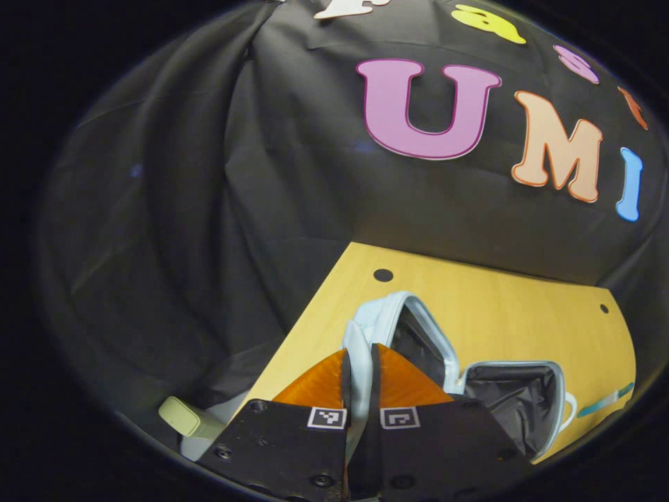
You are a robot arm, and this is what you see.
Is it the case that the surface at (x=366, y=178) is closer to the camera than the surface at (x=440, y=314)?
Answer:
Nope
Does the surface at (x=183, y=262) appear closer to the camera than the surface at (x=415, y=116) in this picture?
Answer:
Nope
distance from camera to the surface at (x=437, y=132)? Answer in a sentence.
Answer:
The surface at (x=437, y=132) sits about 39.4 cm away.
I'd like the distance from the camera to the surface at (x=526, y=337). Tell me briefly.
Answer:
Estimated at 33.6 cm.
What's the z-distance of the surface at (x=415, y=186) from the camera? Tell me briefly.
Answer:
Around 50.7 cm.
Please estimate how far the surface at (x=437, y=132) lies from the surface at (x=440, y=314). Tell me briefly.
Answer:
Best guess: 47.3 cm.
